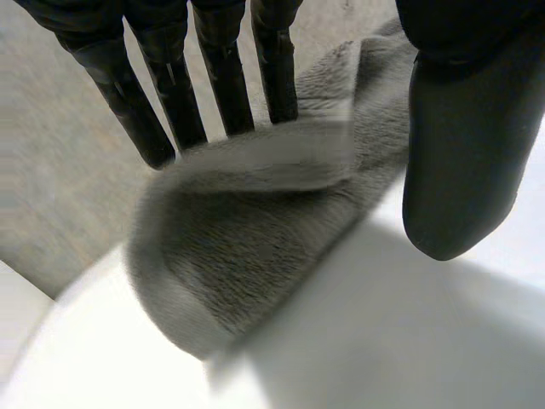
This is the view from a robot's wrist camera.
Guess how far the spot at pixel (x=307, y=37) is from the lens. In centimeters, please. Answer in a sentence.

It's 64.7 cm away.

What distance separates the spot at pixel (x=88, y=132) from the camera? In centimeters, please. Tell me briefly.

Maybe 55.9 cm.

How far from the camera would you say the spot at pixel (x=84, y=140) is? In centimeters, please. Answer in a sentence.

It's roughly 55.9 cm from the lens.

